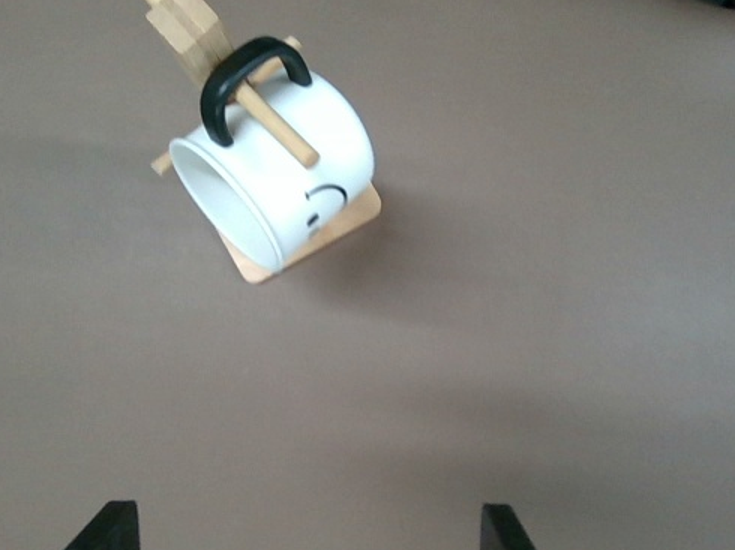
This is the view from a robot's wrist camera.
Operator: If you read the photo like a line of Hebrew text, does the black handle come after or before the middle?
Robot: after
Operator: If the robot turns its camera a little to the right, does the black handle move toward the middle of the view?
Robot: no
